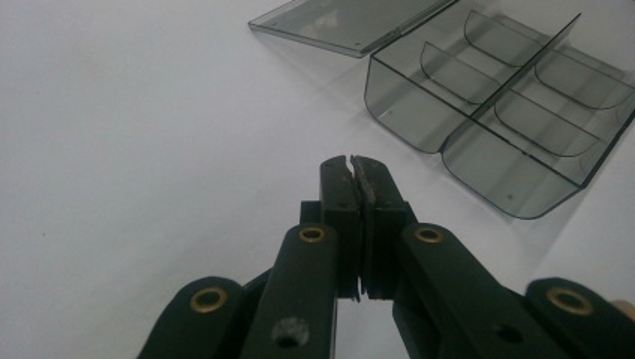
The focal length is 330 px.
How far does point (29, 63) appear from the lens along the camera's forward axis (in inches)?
9.48

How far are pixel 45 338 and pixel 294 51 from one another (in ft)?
0.750

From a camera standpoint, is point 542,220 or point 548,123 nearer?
point 542,220

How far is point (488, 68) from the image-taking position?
24.8cm

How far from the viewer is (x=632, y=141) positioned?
21.4cm

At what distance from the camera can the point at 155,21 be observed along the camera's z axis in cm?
27.3

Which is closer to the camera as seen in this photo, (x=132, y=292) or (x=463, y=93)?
(x=132, y=292)

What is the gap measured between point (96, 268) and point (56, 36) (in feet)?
0.698

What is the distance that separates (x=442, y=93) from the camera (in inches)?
9.13

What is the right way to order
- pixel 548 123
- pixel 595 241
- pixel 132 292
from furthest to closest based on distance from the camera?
pixel 548 123 > pixel 595 241 > pixel 132 292

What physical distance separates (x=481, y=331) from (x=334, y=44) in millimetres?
242

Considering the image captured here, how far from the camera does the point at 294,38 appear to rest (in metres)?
0.263

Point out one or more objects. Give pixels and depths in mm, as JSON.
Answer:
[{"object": "box", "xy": [496, 97], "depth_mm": 218}]

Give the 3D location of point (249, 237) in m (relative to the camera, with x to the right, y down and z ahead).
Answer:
(-0.036, 0.030, 0.172)

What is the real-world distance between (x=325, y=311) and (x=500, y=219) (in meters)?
0.163

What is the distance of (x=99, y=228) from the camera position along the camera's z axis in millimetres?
172

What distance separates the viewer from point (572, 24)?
0.250 metres

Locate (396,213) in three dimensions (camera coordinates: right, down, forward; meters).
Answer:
(0.019, 0.008, 0.081)
